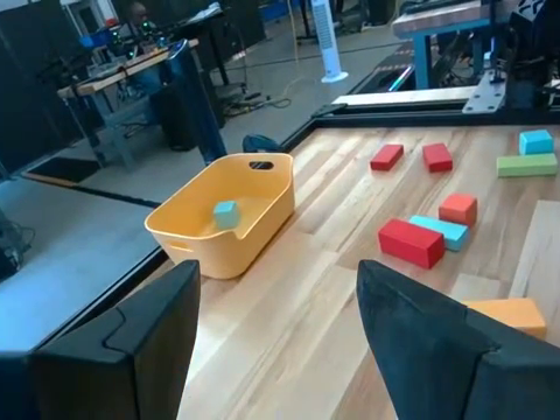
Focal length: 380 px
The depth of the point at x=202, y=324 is 16.4 in.
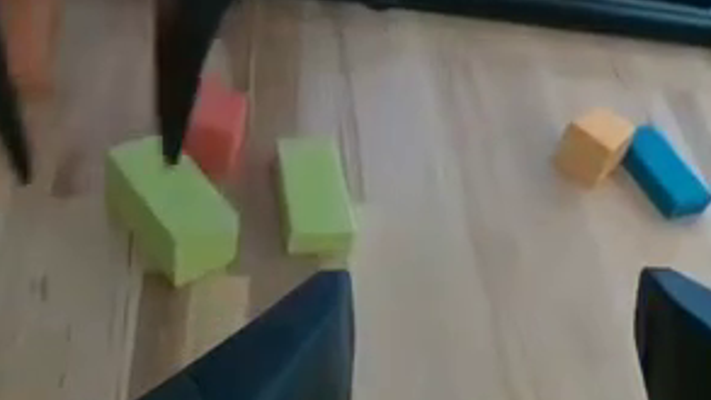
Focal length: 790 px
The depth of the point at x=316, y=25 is 19.2 in.
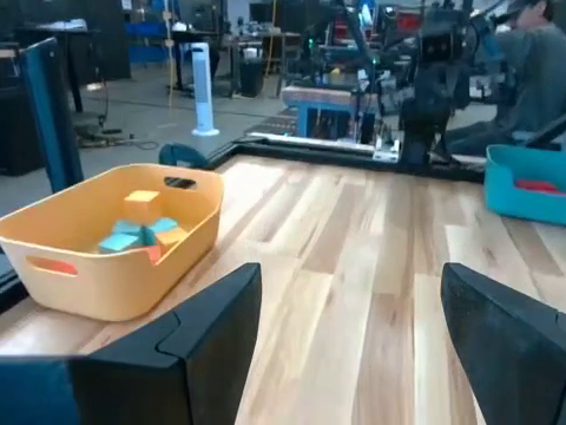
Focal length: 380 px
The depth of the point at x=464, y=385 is 11.1 in.
